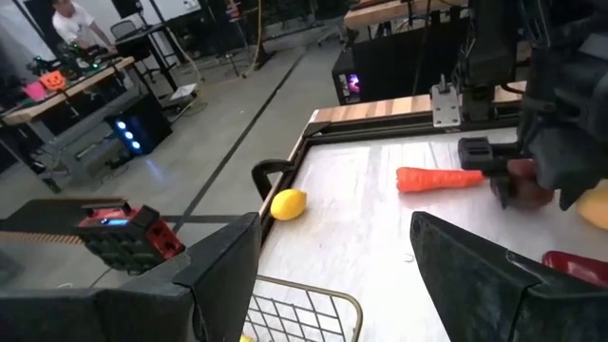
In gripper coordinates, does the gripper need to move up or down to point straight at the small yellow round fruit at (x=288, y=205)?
Down.
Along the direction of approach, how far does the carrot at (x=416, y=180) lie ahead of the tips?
Approximately 37.1 cm.
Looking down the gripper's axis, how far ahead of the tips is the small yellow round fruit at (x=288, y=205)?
Approximately 38.9 cm.
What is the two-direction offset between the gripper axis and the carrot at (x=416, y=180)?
16.7 cm right; 12.5 cm down.
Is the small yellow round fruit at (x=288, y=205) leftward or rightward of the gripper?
Left.
